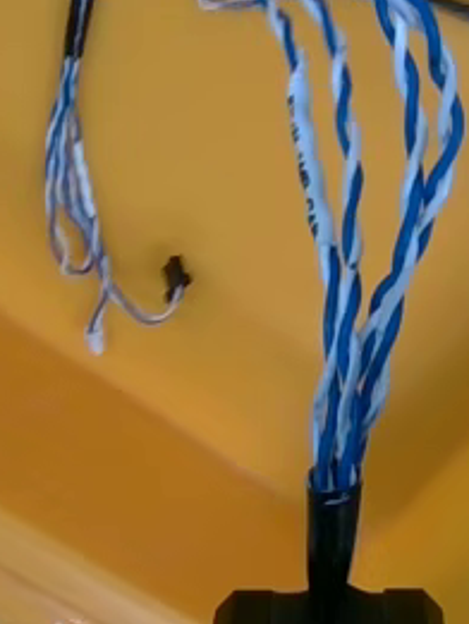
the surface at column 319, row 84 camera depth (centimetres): 26
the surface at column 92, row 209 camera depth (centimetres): 28
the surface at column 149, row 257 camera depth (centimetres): 28
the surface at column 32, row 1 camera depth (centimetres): 25
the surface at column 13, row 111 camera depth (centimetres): 26
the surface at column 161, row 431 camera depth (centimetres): 31
